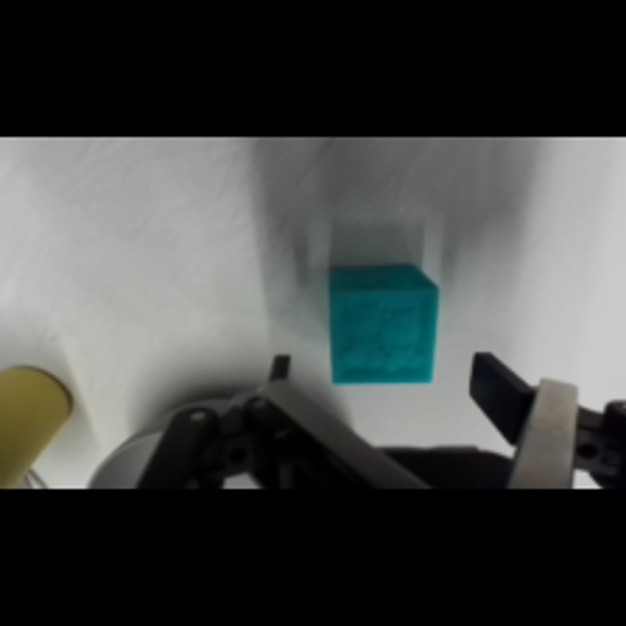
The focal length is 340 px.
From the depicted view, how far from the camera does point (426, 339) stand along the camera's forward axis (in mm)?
174

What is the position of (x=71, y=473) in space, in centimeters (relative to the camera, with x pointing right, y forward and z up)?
(-20.0, 27.8, -12.9)

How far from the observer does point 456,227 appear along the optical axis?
0.664 ft

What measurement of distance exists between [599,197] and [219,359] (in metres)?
0.254

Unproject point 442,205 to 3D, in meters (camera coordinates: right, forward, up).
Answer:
(0.076, 0.198, 0.066)

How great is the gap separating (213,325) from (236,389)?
51mm

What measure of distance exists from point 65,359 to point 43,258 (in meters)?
0.072

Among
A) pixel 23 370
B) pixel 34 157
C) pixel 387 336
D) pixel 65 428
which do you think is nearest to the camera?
pixel 387 336

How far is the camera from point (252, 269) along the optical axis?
0.215 meters

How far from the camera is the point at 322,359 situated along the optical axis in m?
0.234

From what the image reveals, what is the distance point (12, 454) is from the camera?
0.199 metres

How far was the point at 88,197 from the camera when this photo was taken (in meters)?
0.204

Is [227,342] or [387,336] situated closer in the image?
[387,336]

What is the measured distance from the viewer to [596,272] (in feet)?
0.683

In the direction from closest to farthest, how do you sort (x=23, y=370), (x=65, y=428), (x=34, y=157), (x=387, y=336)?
(x=387, y=336) < (x=34, y=157) < (x=23, y=370) < (x=65, y=428)

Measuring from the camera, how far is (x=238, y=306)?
22.3 centimetres

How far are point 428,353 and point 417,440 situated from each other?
110mm

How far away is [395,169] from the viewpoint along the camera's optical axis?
19.3 centimetres

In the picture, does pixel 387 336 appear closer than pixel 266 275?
Yes

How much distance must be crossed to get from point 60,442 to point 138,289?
0.153 meters

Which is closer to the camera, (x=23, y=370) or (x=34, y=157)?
(x=34, y=157)

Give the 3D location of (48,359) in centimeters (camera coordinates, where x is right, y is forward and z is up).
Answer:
(-19.0, 24.2, -3.0)
